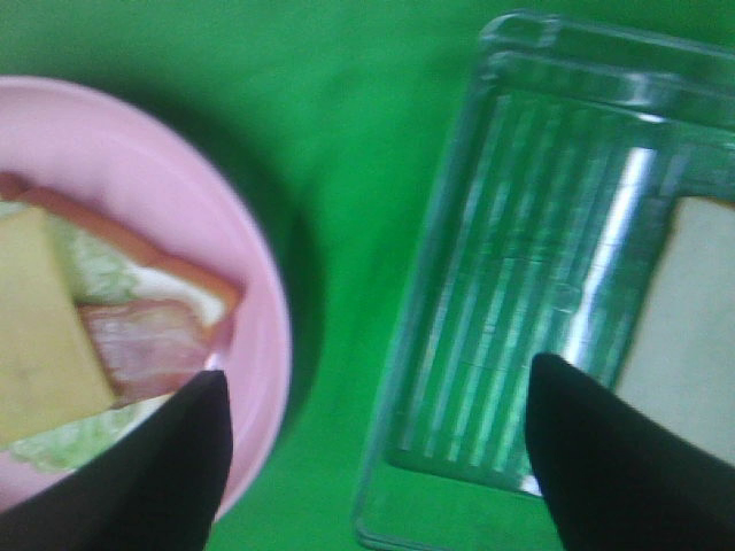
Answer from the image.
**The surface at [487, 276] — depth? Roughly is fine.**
Seen from the camera, the surface at [487, 276] lies at a depth of 10 inches.

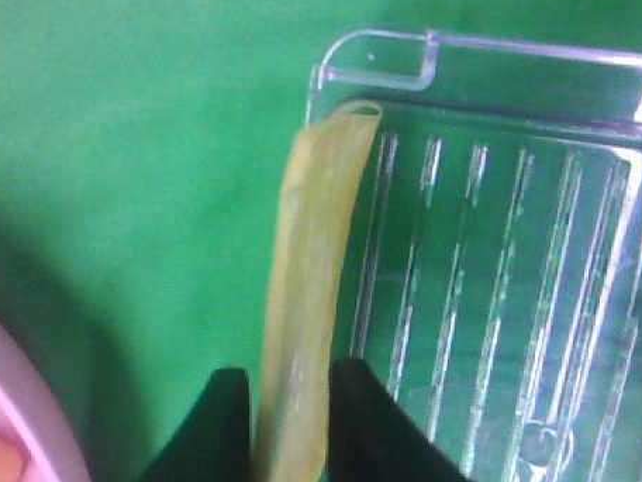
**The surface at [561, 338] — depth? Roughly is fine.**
Seen from the camera, the surface at [561, 338] lies at a depth of 7 inches.

